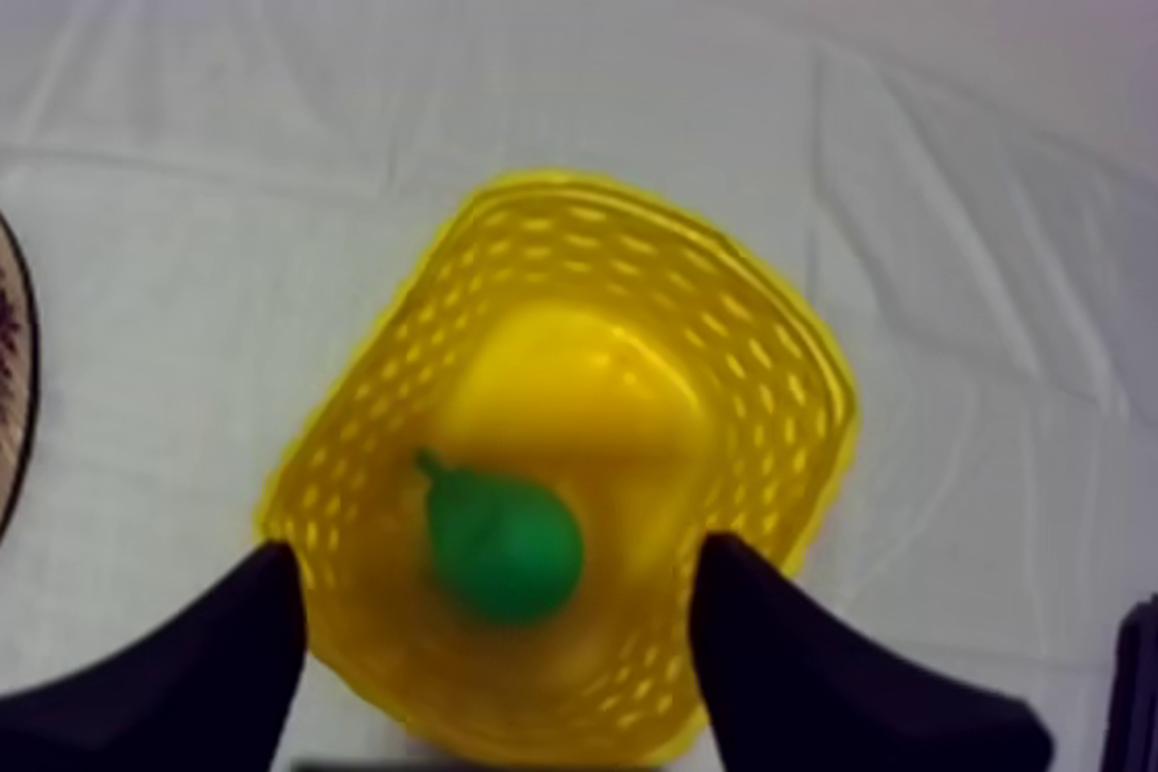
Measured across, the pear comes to 7 centimeters.
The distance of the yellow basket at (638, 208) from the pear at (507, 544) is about 15 centimeters.
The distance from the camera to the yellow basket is 30 centimeters.
